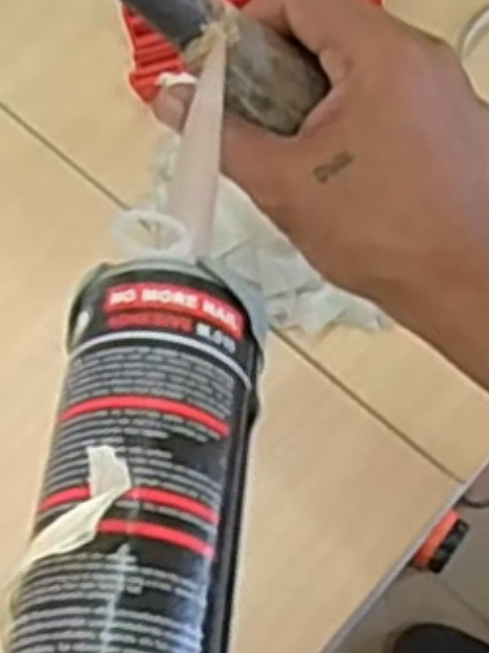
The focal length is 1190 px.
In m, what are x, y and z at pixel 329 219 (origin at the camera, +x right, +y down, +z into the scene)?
(0.028, -0.035, 0.397)

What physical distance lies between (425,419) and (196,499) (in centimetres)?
34.1

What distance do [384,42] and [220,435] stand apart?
0.535 feet

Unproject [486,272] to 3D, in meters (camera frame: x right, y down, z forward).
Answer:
(0.079, -0.018, 0.385)

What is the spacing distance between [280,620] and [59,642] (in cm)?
34.6

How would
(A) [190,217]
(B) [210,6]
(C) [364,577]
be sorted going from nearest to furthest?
(A) [190,217], (B) [210,6], (C) [364,577]

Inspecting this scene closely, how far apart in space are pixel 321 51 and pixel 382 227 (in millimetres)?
64

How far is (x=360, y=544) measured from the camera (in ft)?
1.945

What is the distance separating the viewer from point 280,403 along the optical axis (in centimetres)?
62.0

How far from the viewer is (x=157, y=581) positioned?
265mm

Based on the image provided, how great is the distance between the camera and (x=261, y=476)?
0.617 meters

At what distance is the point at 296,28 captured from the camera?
1.339 ft

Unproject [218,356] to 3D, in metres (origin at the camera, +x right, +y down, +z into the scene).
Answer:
(-0.006, 0.008, 0.303)

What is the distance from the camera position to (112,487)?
26.1 cm

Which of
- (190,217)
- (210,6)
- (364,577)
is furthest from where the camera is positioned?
(364,577)

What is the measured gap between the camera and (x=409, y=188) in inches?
15.30

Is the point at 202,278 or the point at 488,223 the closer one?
the point at 202,278

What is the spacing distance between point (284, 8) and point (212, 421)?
0.176 m

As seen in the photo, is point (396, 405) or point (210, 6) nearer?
point (210, 6)

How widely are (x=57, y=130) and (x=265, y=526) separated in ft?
0.811

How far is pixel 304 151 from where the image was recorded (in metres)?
0.397

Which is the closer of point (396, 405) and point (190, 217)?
point (190, 217)

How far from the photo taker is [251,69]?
40.0 cm
